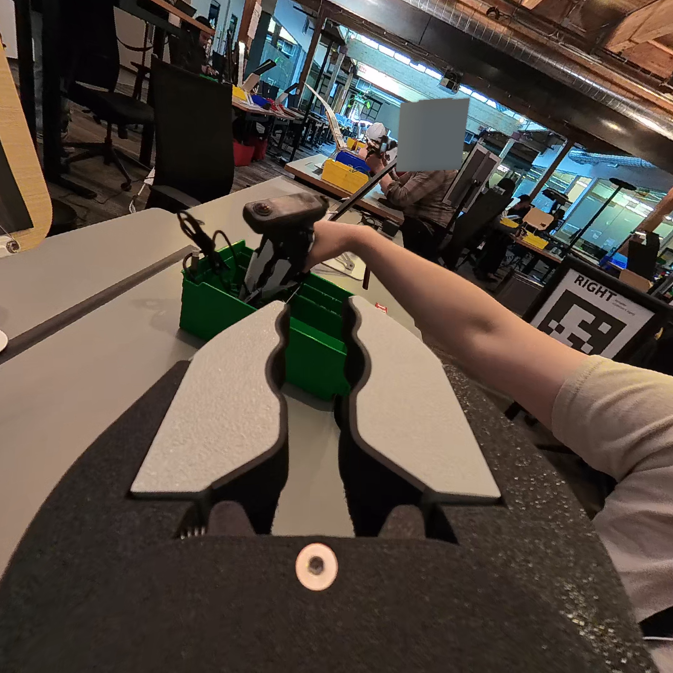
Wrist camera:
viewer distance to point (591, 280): 31.6 in
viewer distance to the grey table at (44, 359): 15.3 in
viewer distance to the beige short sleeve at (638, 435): 14.7 in
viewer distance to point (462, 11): 177.0 in
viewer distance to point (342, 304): 26.6 in
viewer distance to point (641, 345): 28.3 in
